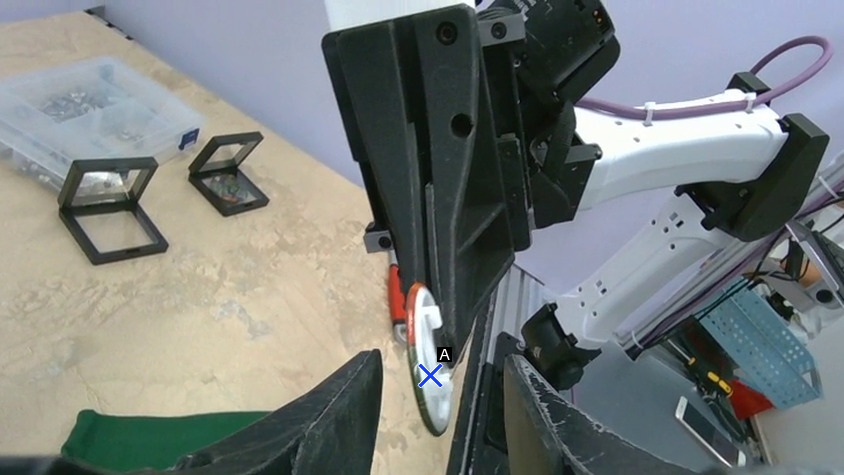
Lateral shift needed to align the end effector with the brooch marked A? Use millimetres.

3 mm to the left

